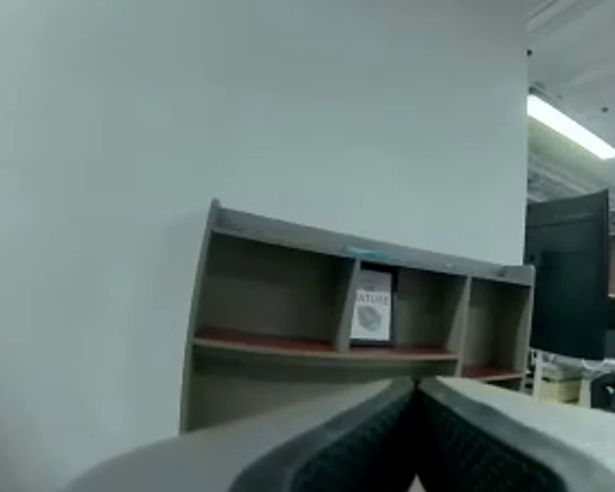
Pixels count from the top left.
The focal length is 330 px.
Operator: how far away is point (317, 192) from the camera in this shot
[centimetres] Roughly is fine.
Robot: 85 cm
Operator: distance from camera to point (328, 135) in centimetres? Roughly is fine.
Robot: 86 cm
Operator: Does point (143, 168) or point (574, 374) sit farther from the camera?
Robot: point (574, 374)
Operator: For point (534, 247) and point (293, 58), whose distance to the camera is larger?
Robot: point (534, 247)
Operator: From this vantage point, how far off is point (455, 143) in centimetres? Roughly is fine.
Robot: 94 cm
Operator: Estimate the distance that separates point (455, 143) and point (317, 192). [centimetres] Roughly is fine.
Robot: 48 cm
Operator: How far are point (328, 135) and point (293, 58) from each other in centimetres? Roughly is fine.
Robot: 24 cm
